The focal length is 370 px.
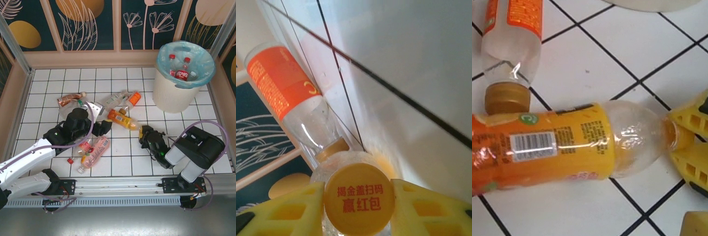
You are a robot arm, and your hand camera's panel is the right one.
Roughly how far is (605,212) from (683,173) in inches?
3.01

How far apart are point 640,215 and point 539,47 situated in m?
0.174

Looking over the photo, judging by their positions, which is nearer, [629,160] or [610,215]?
[629,160]

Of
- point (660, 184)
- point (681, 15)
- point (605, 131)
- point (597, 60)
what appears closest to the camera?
point (605, 131)

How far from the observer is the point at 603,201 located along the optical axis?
0.317 m

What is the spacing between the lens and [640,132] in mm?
292

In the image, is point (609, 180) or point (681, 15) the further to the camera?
point (681, 15)

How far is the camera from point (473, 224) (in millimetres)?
283

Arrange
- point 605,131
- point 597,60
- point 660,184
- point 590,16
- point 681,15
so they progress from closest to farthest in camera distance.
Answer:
point 605,131
point 660,184
point 597,60
point 590,16
point 681,15

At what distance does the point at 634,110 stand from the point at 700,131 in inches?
2.05

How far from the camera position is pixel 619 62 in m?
0.401

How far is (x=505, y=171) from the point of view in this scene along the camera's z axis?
0.260 metres

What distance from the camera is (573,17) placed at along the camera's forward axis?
0.426m

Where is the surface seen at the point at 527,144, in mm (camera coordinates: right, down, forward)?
(-45, 19, 265)

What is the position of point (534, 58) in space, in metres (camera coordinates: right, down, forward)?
(-0.052, -0.056, 0.340)

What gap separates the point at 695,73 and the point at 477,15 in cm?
25.0

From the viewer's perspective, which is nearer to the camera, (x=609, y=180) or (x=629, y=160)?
(x=629, y=160)

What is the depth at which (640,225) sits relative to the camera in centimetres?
31.3

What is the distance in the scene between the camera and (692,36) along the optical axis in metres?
0.445

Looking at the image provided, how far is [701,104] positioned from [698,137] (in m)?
0.086

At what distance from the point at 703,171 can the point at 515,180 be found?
0.154 metres

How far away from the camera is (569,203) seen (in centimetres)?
30.9

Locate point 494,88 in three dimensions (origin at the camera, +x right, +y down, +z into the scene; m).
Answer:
(-0.081, -0.025, 0.304)
